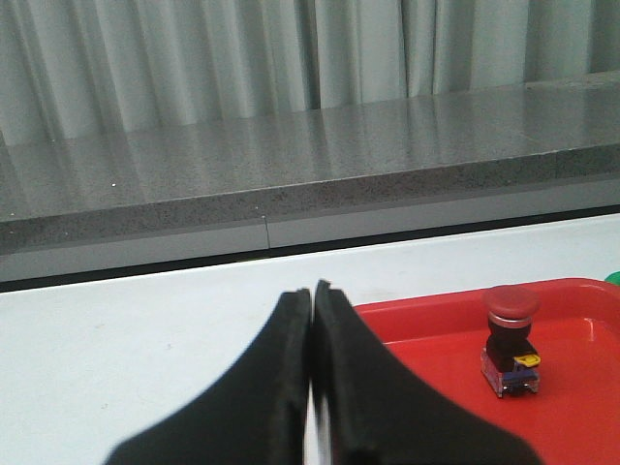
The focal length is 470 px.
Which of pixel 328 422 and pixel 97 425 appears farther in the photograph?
pixel 97 425

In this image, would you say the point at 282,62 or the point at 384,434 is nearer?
the point at 384,434

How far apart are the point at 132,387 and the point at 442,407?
42.3cm

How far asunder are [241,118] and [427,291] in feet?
2.60

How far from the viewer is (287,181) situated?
0.63m

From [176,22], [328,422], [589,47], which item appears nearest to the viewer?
[328,422]

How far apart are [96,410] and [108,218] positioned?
273 mm

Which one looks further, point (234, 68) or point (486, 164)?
point (234, 68)

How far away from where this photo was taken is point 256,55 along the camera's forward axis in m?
1.16

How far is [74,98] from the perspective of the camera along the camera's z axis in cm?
115.1

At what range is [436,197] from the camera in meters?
0.62

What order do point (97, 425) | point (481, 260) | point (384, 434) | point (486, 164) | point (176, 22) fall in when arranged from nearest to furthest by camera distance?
point (384, 434) → point (97, 425) → point (481, 260) → point (486, 164) → point (176, 22)

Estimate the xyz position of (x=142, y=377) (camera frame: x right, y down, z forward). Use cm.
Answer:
(-15.4, 15.2, 43.8)

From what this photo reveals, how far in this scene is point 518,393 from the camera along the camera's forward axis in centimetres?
35.3

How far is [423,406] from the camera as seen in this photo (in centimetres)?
6.8

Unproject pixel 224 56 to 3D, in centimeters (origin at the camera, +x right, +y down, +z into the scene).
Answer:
(-20.9, -37.3, 115.4)

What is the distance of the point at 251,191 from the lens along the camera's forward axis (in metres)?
0.61

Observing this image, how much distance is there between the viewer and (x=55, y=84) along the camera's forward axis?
1.12 metres

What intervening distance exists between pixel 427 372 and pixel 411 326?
50mm

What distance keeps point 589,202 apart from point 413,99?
0.61m

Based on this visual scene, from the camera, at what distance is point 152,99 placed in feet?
3.91

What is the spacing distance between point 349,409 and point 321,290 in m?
0.05

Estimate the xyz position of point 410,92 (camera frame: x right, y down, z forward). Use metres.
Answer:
(0.251, -0.299, 1.204)
